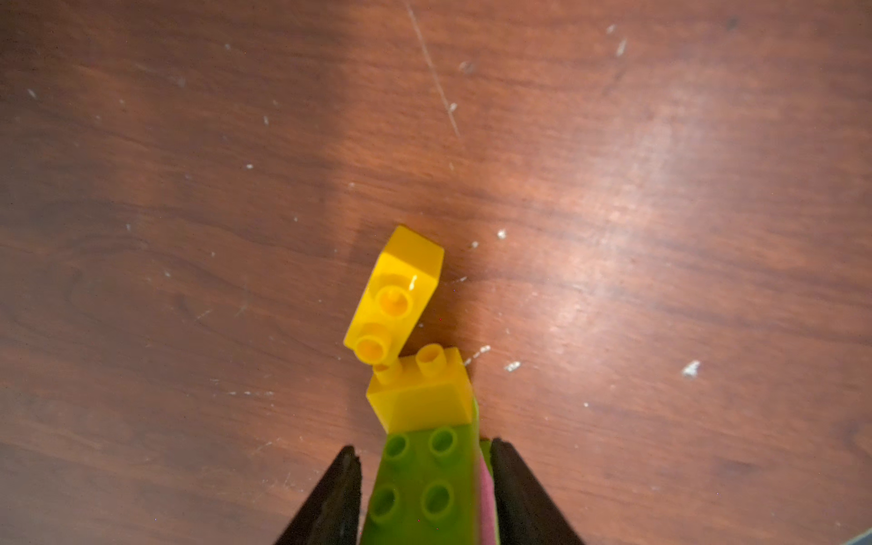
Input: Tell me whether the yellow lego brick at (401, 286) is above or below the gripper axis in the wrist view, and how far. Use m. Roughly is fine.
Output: Up: 0.05 m
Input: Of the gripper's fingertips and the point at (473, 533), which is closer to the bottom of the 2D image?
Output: The point at (473, 533)
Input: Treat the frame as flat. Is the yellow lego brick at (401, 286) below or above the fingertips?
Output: Above
